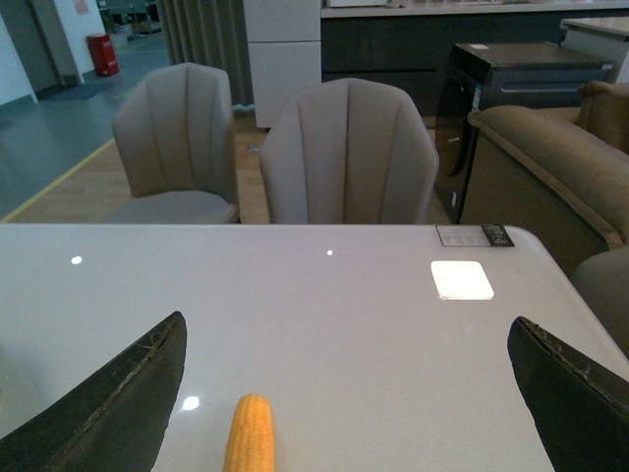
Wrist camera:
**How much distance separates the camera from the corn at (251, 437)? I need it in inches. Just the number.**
14.5

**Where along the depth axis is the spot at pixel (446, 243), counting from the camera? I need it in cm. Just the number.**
74.4

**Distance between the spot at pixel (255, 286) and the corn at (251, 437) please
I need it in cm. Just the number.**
31.0

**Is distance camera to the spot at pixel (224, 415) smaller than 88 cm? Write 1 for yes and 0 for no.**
1

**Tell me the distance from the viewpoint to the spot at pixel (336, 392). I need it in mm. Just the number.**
471

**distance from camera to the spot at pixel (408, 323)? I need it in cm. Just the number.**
57.7

